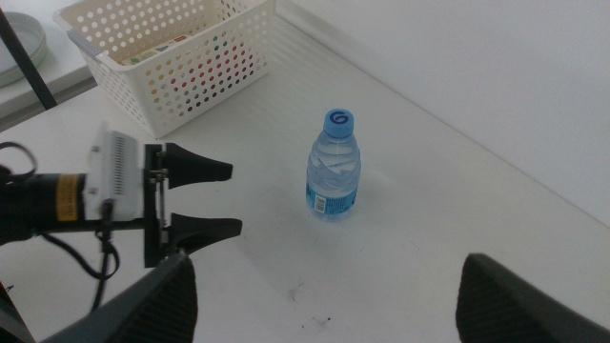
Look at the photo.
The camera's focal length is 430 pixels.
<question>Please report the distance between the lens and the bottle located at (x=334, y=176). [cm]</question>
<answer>Approx. 49.1 centimeters</answer>
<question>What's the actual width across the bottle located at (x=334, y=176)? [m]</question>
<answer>Approx. 0.061 meters</answer>
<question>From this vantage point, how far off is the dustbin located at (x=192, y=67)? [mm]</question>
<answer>Approx. 596 millimeters</answer>
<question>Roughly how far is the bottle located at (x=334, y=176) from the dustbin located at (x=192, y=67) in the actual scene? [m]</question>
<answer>Approx. 0.263 meters</answer>
